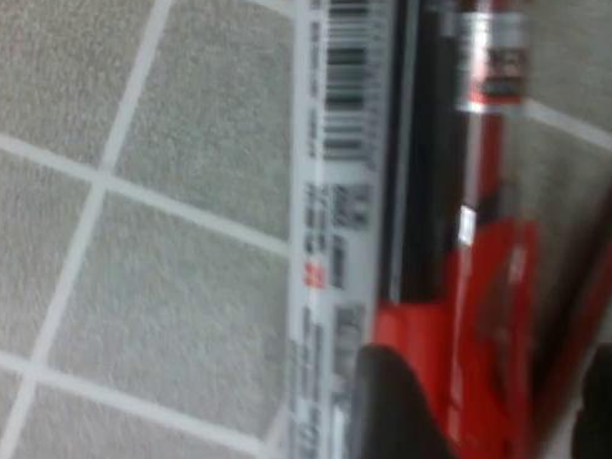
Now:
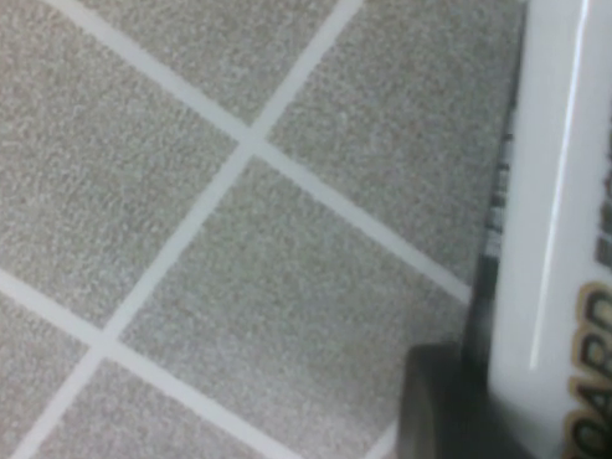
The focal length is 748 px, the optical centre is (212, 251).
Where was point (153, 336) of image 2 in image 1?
out of view
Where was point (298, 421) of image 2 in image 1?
out of view
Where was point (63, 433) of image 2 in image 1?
out of view
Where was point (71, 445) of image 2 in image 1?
out of view
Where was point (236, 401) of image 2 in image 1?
out of view
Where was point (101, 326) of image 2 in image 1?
out of view
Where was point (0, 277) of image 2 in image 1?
out of view
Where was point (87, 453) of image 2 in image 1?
out of view
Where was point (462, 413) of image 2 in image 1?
on the gripper
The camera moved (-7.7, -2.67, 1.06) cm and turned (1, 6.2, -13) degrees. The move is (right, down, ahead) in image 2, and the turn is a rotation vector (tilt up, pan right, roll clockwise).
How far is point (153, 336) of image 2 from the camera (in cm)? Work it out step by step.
Same point in image 1: out of view, so can't triangulate
Depth by eye ≈ 12.1 cm
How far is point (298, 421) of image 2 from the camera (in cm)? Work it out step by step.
Same point in image 1: out of view, so can't triangulate
Depth by eye ≈ 12.6 cm
